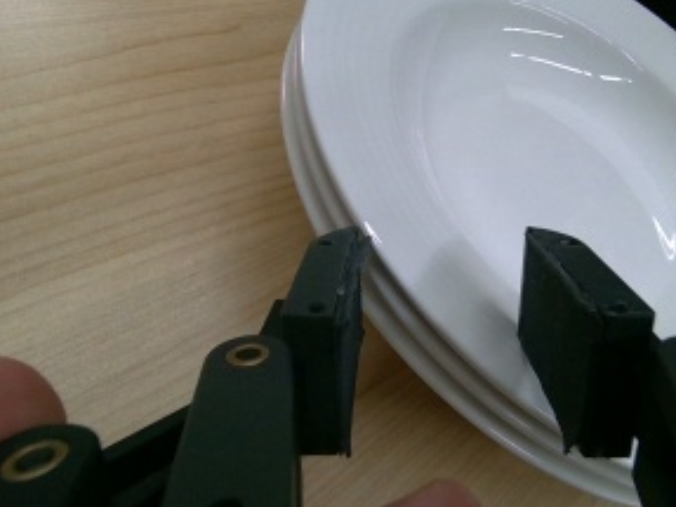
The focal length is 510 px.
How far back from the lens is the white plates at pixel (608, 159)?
Roughly 20cm.
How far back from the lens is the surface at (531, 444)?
Roughly 10cm.
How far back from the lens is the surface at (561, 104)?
Roughly 21cm.
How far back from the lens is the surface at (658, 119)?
Roughly 20cm.
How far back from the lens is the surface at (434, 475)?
Roughly 14cm.
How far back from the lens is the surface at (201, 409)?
Roughly 6cm.
